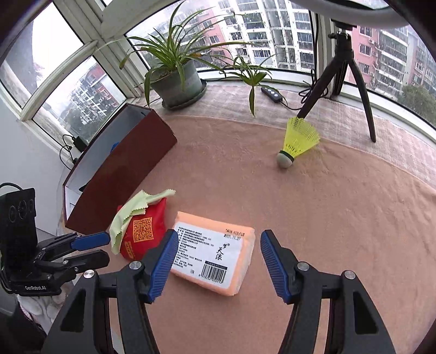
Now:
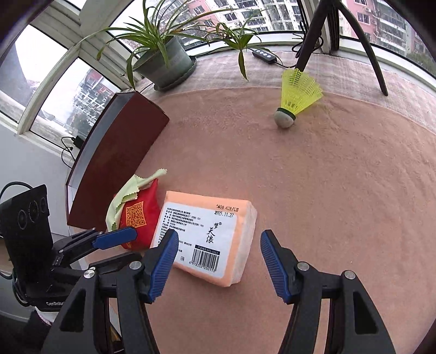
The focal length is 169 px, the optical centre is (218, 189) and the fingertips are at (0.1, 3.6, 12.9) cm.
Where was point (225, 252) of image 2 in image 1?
[231, 268]
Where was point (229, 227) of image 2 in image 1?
[236, 248]
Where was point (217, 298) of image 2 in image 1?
[219, 308]
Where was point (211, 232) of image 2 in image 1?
[220, 251]
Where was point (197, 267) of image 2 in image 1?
[206, 279]
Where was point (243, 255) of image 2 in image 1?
[245, 271]
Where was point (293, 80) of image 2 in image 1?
[297, 126]
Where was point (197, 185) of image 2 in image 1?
[205, 210]
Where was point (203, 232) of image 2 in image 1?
[213, 251]
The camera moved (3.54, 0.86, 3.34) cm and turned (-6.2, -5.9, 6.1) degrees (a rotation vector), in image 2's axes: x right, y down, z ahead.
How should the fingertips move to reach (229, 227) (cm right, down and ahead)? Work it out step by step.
Match in image 1: (236, 248)
Lens distortion: small
Without the rotation = (236, 248) rotated by (6.2, 5.9, -6.1) degrees = (258, 226)
Shift in x = 258 − 229 = 29 px
Pixels from centre = 258 − 218 = 40 px
Depth = (focal length × move right − pixels from centre × move ahead) / shift = (169 × 3.54 − 40 × 3.34) / 29 = (598.26 − 133.6) / 29 = 464.66 / 29 = 16.0 cm
Right of the camera = (x − centre x) × depth / focal length = (229 − 218) × 16.0 / 169 = 1.0 cm
Down from the camera = (y − centre y) × depth / focal length = (227 − 189) × 16.0 / 169 = 3.6 cm
From the fingertips = (right, down, depth) − fingertips = (1.0, 3.6, 16.0) − (0.1, 3.6, 12.9) = (0.9, 0.0, 3.1) cm
Between the fingers? no
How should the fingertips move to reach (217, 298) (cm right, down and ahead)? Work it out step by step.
Match in image 1: (219, 308)
Lens distortion: too large to triangulate
Depth by eye ≈ 17.5 cm
Right of the camera ≈ -0.2 cm
Down from the camera ≈ 13.4 cm
From the fingertips = (right, down, depth) − fingertips = (-0.2, 13.4, 17.5) − (0.1, 3.6, 12.9) = (-0.3, 9.8, 4.6) cm
Between the fingers? no
